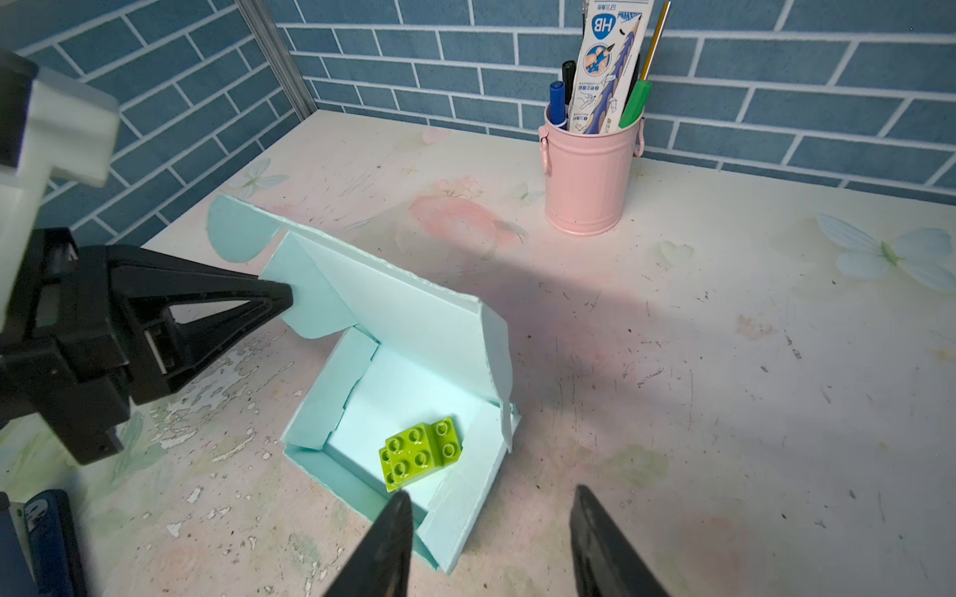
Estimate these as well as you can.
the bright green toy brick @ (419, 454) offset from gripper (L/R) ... left 4.7cm
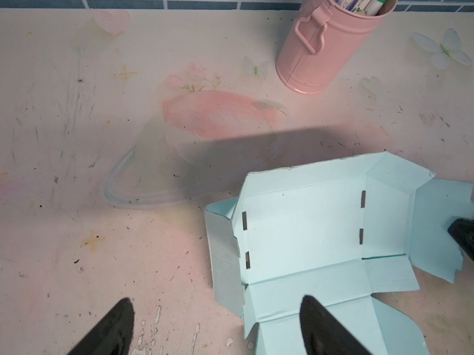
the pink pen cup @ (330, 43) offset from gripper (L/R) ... right 14.1cm
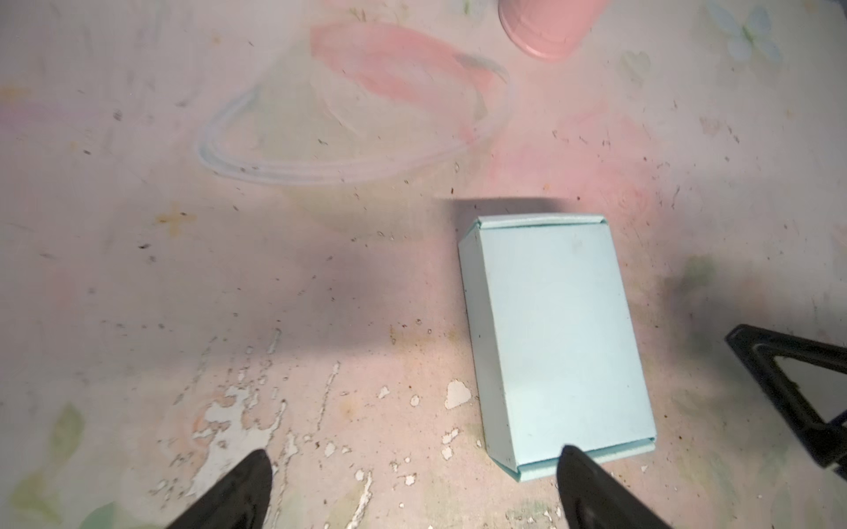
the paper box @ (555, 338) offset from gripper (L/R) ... right 9.7cm
